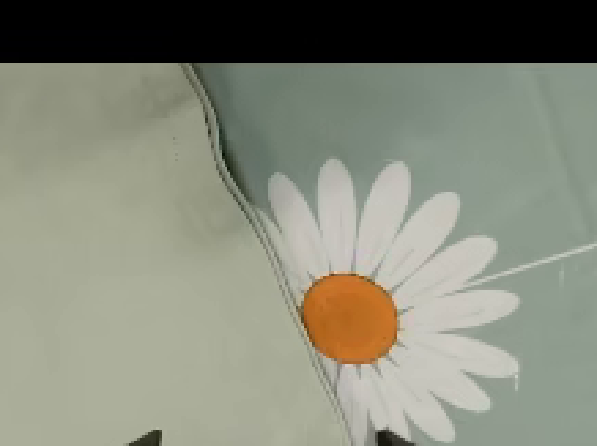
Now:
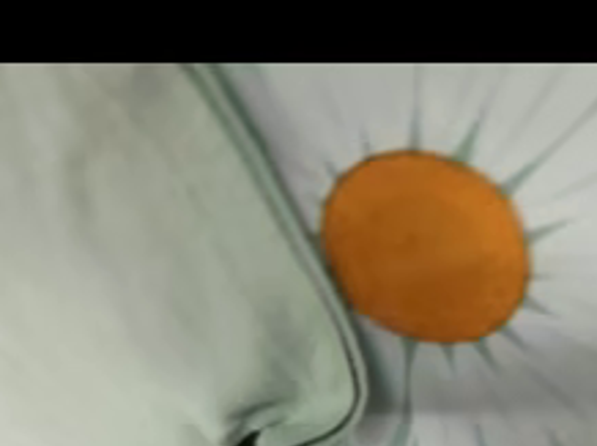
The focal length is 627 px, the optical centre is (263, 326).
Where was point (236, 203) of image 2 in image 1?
[260, 271]
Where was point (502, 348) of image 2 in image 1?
[392, 354]
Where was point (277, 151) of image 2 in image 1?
[290, 246]
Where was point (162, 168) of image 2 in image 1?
[219, 247]
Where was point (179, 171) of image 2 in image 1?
[229, 250]
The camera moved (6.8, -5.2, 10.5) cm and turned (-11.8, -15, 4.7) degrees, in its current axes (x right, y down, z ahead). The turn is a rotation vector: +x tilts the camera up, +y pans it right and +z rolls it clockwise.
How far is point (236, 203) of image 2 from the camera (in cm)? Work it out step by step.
Match in image 1: (260, 271)
Lens distortion: small
With the camera's turn undone = (260, 271) rotated by (11.8, 15, -4.7) degrees = (421, 125)
Disparity in x = 421 - 236 = 185 px
Pixels from centre = 421 - 263 = 158 px
Depth = (focal length × move right - pixels from centre × move ahead) / disparity = (627 × 6.8 - 158 × 10.5) / 185 = (4263.6 - 1659) / 185 = 2604.6 / 185 = 14.1 cm
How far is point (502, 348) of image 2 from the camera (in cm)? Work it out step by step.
Match in image 1: (392, 354)
Lens distortion: small
With the camera's turn undone = (392, 354) rotated by (11.8, 15, -4.7) degrees = (578, 200)
Disparity in y = 200 - 348 = -148 px
Pixels from centre = 200 - 326 = -126 px
Depth = (focal length × move down - pixels from centre × move ahead) / disparity = (627 × (-5.2) - (-126) × 10.5) / (-148) = (-3260.4 - (-1323)) / (-148) = -1937.4 / (-148) = 13.1 cm
